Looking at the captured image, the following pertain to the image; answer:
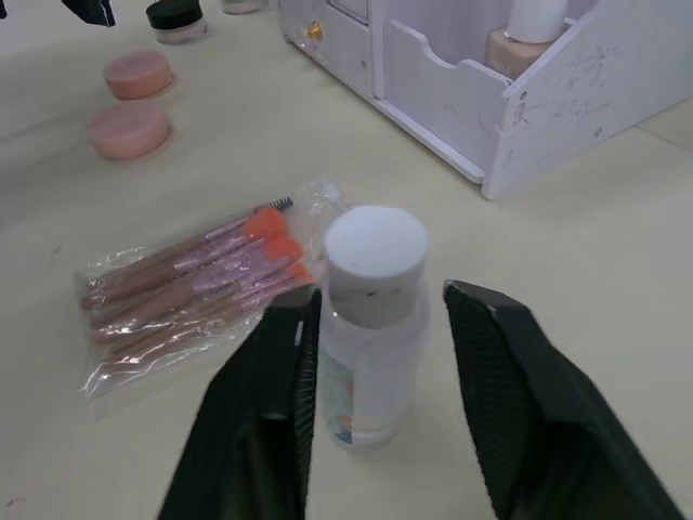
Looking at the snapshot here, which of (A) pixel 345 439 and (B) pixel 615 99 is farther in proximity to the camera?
(B) pixel 615 99

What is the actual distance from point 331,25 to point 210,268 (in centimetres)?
19.7

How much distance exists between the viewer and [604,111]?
241mm

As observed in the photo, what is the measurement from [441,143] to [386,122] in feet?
0.185

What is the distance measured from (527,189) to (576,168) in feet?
0.118

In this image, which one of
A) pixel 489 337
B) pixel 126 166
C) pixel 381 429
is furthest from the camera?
pixel 126 166

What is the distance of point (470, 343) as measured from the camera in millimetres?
88

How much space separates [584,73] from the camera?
0.681 ft

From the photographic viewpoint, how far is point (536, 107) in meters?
0.207

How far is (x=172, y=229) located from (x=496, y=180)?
0.183 meters

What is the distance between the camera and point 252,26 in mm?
428

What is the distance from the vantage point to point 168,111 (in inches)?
13.06

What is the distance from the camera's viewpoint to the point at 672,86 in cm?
26.5

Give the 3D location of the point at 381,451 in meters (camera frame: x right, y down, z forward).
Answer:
(0.012, 0.070, 0.154)

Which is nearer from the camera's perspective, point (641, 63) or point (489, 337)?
point (489, 337)

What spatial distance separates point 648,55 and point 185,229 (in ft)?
0.887

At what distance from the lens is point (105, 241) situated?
9.51 inches

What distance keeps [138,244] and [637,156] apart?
0.970 feet

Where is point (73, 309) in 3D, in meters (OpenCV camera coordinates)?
(-0.138, 0.026, 0.211)

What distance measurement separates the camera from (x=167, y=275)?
215 mm

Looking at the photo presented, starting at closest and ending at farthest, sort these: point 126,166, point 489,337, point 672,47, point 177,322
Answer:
1. point 489,337
2. point 177,322
3. point 672,47
4. point 126,166

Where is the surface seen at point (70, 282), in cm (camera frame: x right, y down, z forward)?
(-14.7, 1.4, 22.3)

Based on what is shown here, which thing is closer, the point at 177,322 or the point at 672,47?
the point at 177,322
